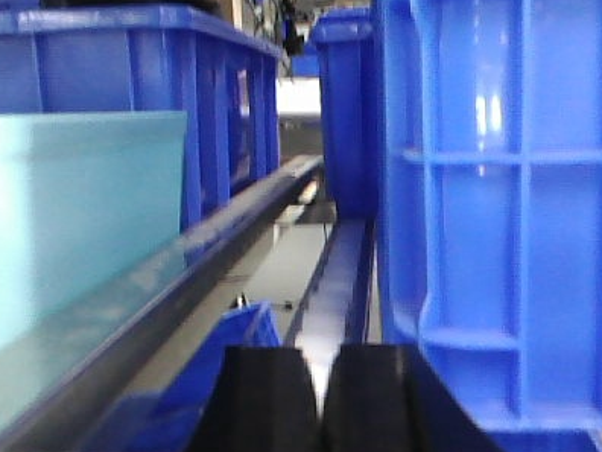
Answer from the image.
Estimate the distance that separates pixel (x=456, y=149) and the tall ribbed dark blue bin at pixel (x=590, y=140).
~1.6 in

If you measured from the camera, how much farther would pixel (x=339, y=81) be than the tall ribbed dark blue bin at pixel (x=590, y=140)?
~16.9 in

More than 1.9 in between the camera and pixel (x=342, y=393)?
yes

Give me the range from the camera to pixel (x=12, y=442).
~9.0 in

